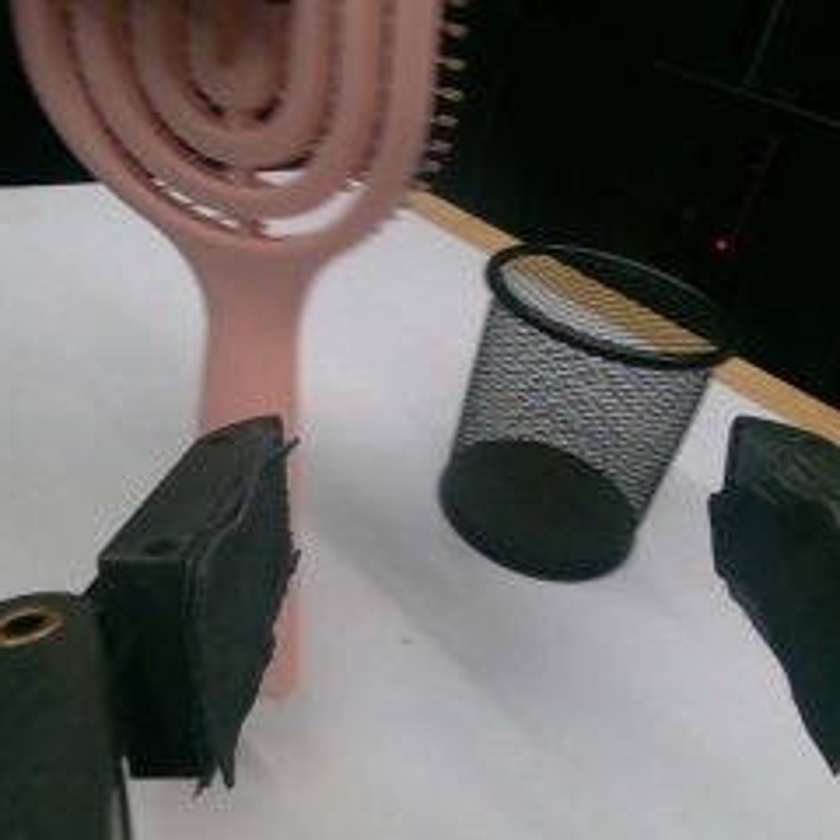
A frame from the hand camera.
If they were exactly equal in size, which would fill more of the frame: the pink hairbrush or the cup?
the pink hairbrush
Which direction, right or left, would the cup need to go to end up on the other side of the pink hairbrush as seen by the camera?
left
Split the photo with one vertical cut so the pink hairbrush and the cup land in different parts: is the cup in the left or right part?
right
Cropping slivers off the image's upper edge, which object is lost sooner, the cup or the pink hairbrush?
the pink hairbrush
Scanning this photo from top to bottom, which of the cup or the pink hairbrush do you reach last?
the cup
Should the photographer's focus distance for the pink hairbrush be set nearer or farther compared with that for the cup?
nearer
